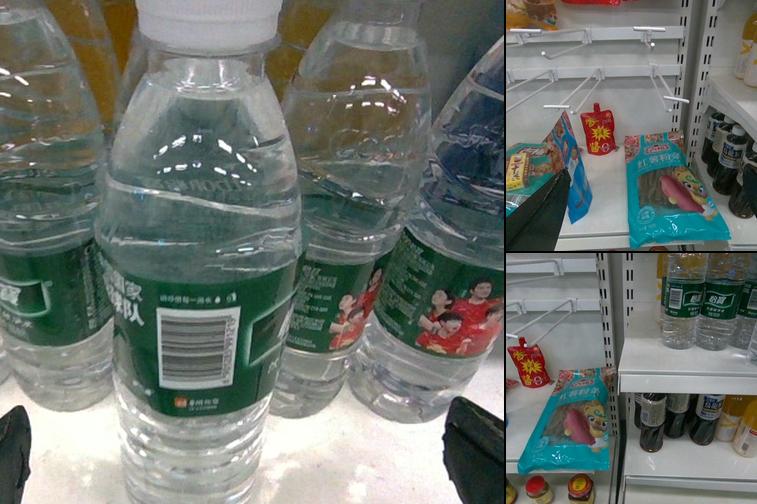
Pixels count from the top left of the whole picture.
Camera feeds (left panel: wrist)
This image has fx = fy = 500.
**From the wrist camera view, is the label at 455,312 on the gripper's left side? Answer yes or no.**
no

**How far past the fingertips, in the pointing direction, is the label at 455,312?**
Approximately 0.117 m.

